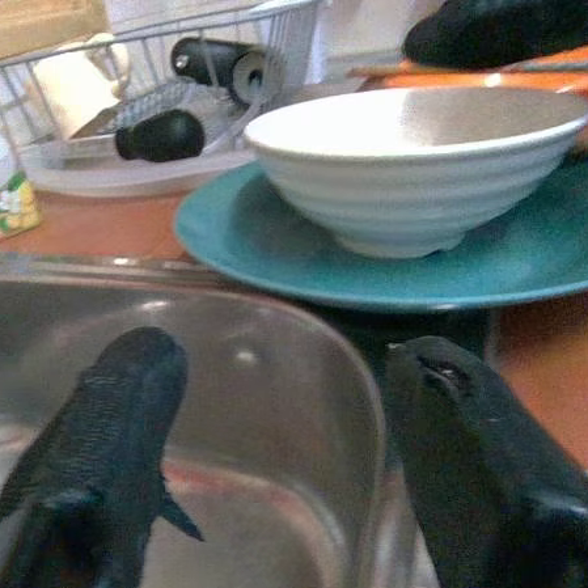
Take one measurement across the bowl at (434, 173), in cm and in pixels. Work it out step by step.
True size ≈ 12.1 cm
Edges: (263, 173), (550, 173)
Size in the image = 550 - 263 = 287 px
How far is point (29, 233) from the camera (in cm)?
42.4
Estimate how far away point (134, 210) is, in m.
0.434
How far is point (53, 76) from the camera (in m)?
0.503
